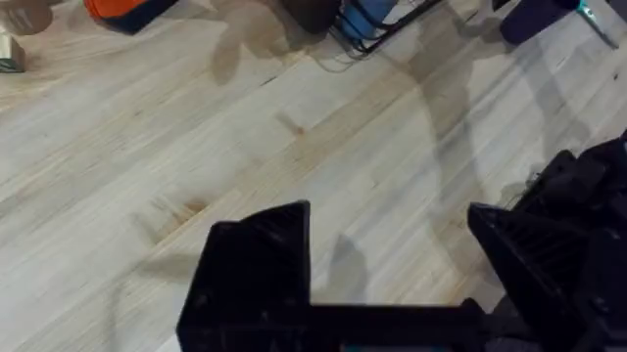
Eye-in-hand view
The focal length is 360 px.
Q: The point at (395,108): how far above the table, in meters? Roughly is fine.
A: It's 0.00 m up.
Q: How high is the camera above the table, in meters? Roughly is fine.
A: The camera is at 0.45 m.
